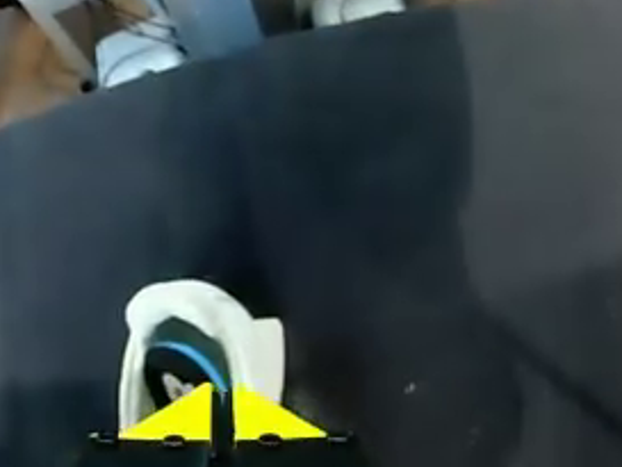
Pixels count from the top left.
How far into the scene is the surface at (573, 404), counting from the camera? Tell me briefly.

About 30.4 cm.

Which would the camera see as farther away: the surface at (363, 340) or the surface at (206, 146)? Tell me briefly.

the surface at (206, 146)

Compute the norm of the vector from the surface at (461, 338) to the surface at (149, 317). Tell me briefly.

roughly 21.6 cm

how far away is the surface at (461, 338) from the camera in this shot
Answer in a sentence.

The camera is 33.3 cm from the surface at (461, 338).

